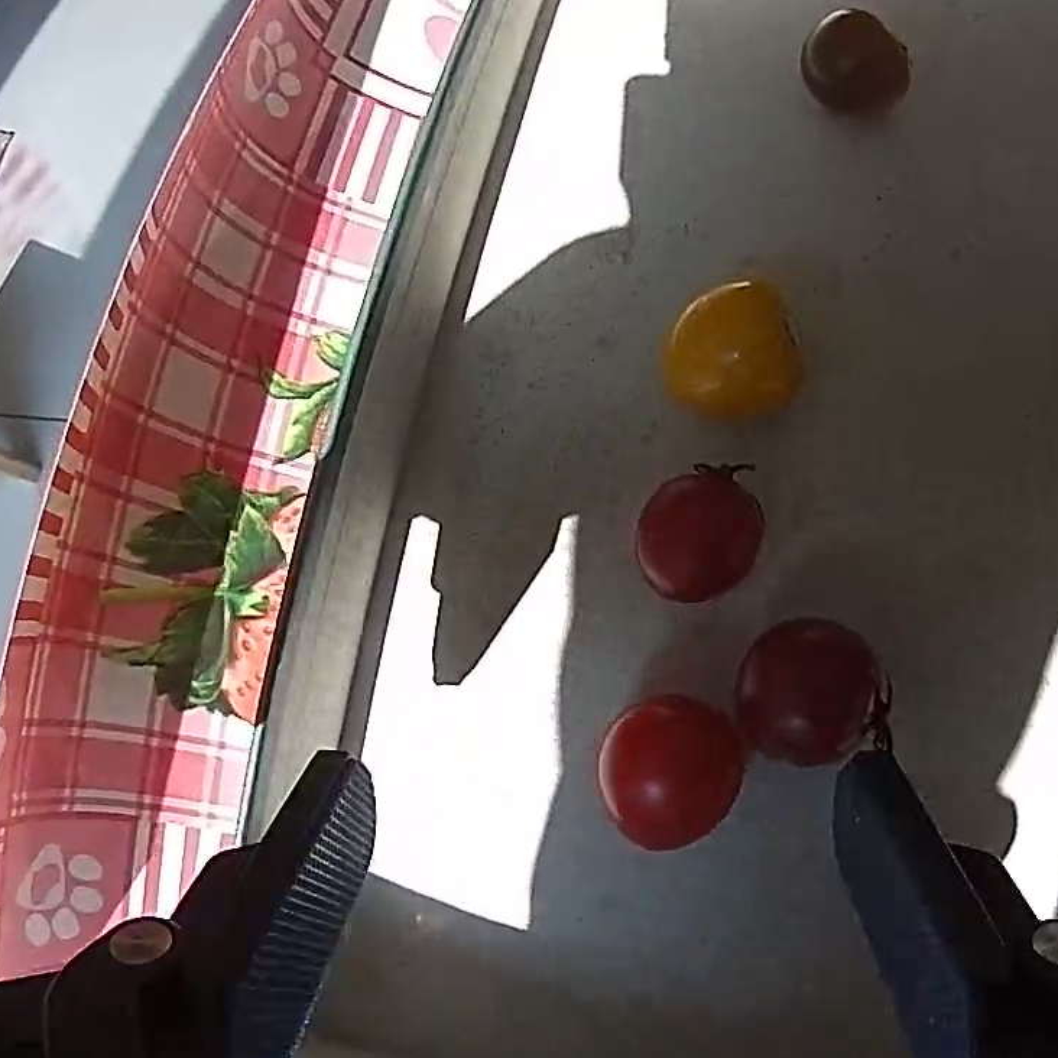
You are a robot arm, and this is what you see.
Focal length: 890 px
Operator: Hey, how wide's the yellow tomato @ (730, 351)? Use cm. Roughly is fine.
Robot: 2 cm
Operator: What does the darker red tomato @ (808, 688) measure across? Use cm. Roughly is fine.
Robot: 2 cm
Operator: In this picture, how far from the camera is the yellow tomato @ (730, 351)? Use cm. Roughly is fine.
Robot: 14 cm
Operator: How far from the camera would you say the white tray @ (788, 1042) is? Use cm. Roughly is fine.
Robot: 14 cm
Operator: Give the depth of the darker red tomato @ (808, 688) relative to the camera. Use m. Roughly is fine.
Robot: 0.13 m
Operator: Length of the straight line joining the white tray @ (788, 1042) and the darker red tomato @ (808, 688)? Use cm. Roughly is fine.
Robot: 7 cm
